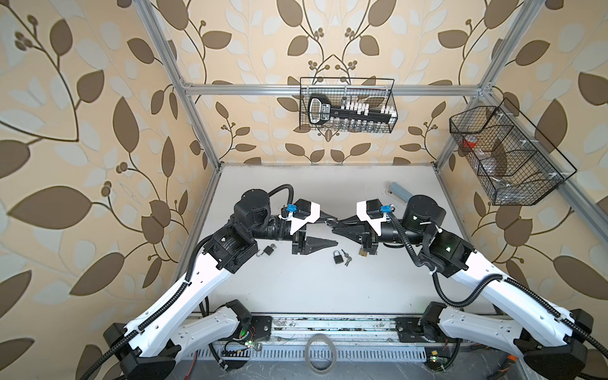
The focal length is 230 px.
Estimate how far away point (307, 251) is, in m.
0.530
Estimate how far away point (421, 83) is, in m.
0.927
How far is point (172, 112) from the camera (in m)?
0.904
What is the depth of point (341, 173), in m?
1.244
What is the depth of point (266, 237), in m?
0.514
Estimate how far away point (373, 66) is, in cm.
88.7
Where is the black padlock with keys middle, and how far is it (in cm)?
(338, 259), 89.8 cm
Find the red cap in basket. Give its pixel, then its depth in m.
(470, 141), 0.896 m
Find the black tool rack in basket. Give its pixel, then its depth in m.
(320, 111), 0.864 m
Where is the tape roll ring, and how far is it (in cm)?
(326, 338), 75.1 cm
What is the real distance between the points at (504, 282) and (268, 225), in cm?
46.9
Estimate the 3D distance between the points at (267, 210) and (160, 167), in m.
0.605
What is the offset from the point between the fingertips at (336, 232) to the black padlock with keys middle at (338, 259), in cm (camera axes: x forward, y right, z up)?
35.7, 4.2, -17.1
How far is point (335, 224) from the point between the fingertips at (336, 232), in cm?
2.4
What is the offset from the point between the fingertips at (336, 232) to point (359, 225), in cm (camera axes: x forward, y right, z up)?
-2.0, 4.8, 1.9
